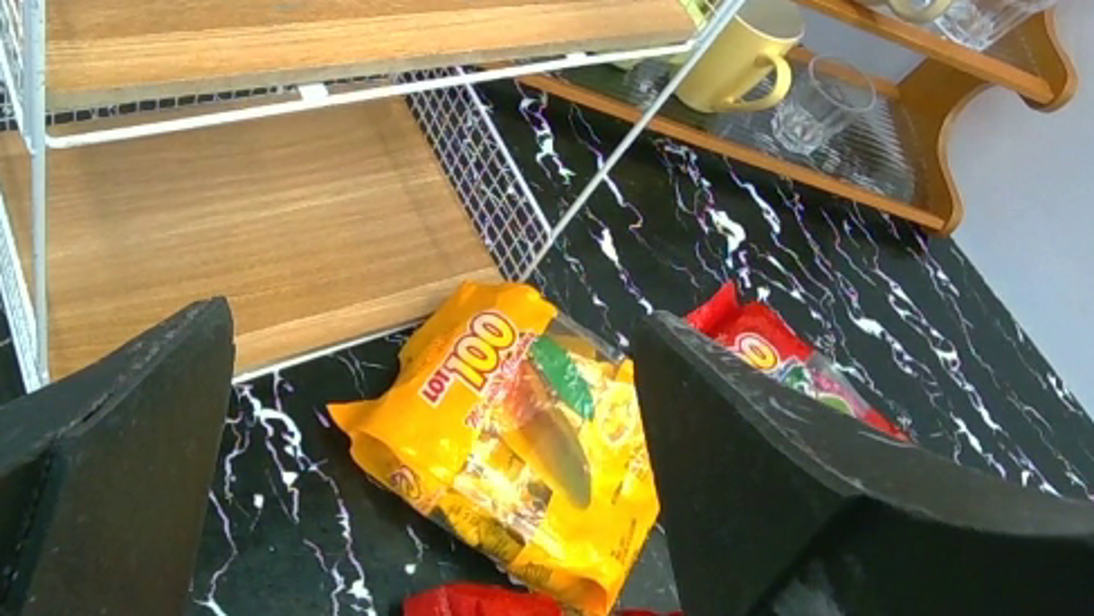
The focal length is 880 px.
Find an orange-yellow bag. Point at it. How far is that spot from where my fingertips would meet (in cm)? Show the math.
Where the fingertips would meet: at (436, 324), depth: about 14.9 cm
Orange-yellow bag: at (506, 432), depth: about 46.8 cm
Ahead = object depth - fingertip depth = 46.8 - 14.9 = 31.9 cm
Right of the fingertips: about 3.3 cm
Down from the fingertips: about 9.9 cm
Total distance = sqrt(ahead^2 + right^2 + down^2) = sqrt(31.9^2 + 3.3^2 + 9.9^2) = 33.6 cm
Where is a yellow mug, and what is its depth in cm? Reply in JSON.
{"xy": [767, 28], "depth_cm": 69.7}
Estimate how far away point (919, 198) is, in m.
0.810
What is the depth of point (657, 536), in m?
0.539
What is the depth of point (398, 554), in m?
0.479
